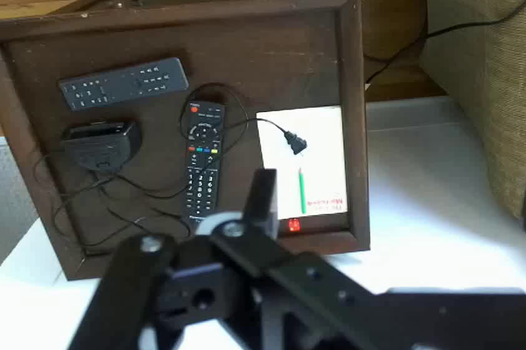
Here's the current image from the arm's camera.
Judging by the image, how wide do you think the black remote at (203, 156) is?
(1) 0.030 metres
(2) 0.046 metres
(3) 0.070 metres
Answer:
2
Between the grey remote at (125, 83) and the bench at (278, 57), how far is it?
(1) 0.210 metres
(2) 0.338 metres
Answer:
1
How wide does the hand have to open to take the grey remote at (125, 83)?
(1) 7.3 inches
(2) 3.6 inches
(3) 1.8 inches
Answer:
3
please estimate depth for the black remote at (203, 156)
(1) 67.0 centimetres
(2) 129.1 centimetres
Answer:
1
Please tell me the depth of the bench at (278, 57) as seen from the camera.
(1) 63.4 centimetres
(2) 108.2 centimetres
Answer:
1
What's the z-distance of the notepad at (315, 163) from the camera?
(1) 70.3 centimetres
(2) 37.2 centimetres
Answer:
1
